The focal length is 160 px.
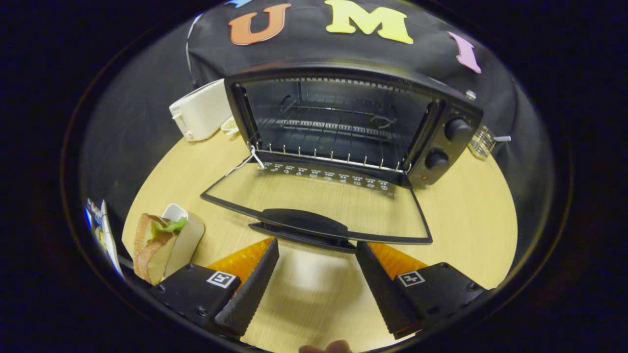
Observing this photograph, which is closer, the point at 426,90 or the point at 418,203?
the point at 426,90

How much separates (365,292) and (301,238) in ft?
0.384

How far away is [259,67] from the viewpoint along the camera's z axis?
131mm

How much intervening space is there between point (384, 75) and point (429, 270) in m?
0.185

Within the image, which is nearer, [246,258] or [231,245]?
[246,258]

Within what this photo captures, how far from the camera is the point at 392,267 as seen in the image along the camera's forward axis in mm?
89

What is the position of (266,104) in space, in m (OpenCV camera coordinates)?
(-0.088, -0.155, 0.235)

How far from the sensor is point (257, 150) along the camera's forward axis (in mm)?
255

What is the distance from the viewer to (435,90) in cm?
9.9

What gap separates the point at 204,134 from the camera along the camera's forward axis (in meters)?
0.345

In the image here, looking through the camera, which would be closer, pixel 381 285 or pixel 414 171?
pixel 381 285

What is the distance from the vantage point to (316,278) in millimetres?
163

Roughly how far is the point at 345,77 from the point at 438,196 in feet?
0.858

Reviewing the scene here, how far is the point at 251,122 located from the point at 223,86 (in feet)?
0.991

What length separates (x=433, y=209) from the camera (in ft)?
0.709

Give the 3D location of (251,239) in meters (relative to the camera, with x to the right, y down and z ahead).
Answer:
(-0.092, 0.089, 0.198)

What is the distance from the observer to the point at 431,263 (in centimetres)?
16.3
